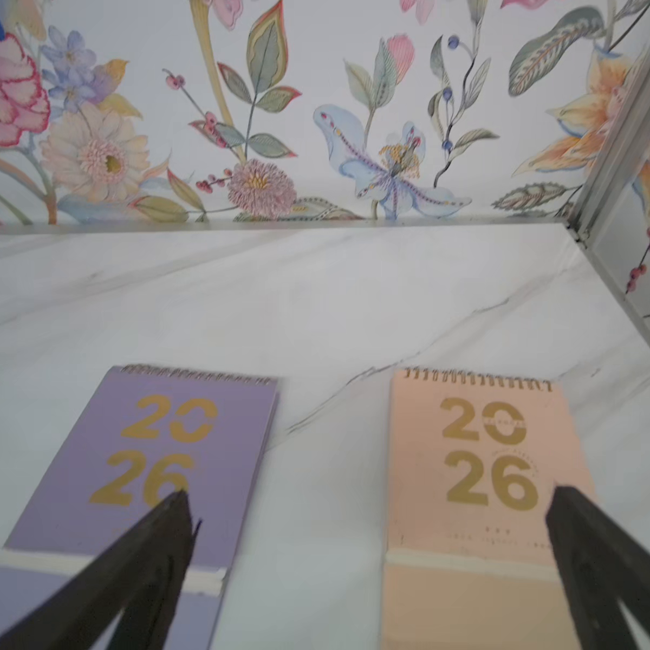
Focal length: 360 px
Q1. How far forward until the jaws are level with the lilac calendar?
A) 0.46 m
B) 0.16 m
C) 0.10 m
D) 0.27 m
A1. B

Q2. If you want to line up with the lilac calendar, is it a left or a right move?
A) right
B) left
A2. B

